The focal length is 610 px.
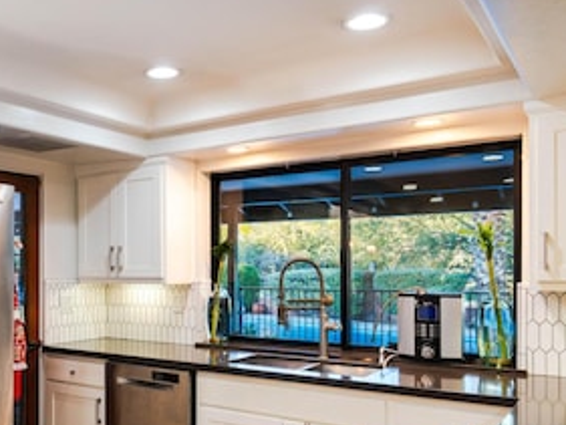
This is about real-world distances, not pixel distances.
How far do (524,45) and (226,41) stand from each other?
121 centimetres

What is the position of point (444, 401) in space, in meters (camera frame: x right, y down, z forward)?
(0.66, 0.82, 2.77)

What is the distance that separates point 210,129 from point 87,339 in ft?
5.72

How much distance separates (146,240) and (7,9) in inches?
72.1

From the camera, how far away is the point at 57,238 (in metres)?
4.02

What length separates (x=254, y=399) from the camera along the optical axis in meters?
3.14

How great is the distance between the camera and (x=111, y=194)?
13.2 feet

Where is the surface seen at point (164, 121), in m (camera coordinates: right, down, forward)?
(-0.73, -0.55, 3.72)

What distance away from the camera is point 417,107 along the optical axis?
3.19 meters

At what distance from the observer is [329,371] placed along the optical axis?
330 centimetres

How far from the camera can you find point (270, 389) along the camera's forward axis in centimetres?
311

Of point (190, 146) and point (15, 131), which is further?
point (190, 146)

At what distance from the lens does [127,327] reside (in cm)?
426

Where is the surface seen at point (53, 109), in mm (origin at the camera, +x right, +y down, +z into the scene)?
(-1219, -553, 3128)

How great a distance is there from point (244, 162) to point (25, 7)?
1.94 metres

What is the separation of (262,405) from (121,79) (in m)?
1.91

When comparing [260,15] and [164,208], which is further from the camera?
[164,208]

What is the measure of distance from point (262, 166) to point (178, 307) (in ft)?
3.62

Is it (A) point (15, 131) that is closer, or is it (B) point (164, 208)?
(A) point (15, 131)

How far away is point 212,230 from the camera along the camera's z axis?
4237mm

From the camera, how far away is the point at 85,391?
3610mm
